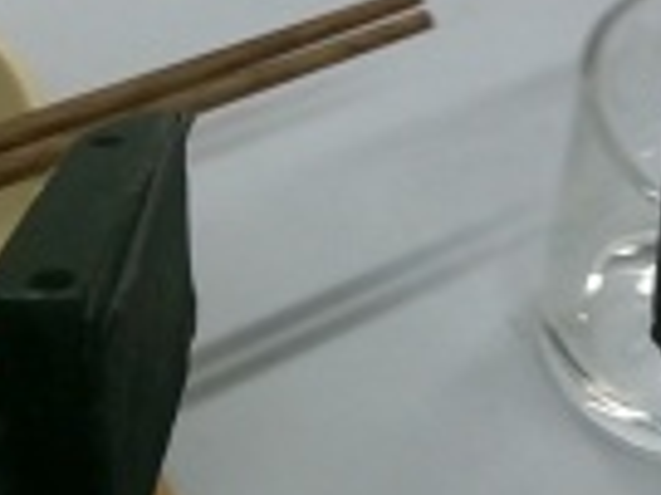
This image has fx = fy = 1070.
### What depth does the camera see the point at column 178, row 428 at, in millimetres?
about 242 millimetres

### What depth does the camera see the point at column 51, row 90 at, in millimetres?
about 300 millimetres

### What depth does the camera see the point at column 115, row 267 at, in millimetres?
about 77 millimetres

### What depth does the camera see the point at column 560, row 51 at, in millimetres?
about 317 millimetres

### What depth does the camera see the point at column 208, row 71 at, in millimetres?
about 204 millimetres

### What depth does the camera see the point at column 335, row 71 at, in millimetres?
about 309 millimetres

